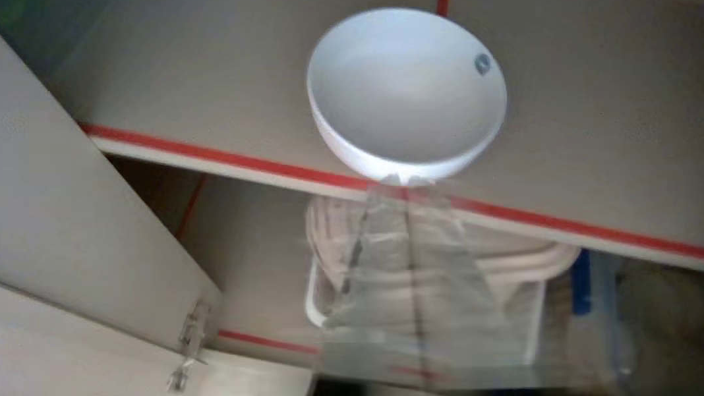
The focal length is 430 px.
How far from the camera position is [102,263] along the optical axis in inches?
13.10

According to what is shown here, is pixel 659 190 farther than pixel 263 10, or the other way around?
pixel 263 10

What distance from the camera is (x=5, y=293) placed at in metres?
0.244

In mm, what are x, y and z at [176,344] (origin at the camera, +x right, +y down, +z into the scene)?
(-210, 176, 510)

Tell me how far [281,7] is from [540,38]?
0.216m

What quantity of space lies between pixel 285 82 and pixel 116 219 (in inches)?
6.73

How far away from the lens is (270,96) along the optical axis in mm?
312

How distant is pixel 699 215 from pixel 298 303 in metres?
0.522

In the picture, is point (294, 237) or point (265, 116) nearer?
point (265, 116)

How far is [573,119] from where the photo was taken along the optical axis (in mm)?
323

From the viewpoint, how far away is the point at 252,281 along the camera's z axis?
0.684 m

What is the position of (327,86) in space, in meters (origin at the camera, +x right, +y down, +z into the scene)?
(-0.015, -0.067, 0.265)

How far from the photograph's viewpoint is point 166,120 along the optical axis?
0.296 metres

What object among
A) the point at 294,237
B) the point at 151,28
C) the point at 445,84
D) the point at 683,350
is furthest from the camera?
the point at 294,237

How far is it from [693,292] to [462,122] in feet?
1.434

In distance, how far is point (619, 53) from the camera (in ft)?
1.175

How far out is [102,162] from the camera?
0.308 m

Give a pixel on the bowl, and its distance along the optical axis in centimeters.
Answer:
(406,93), 29.7 centimeters
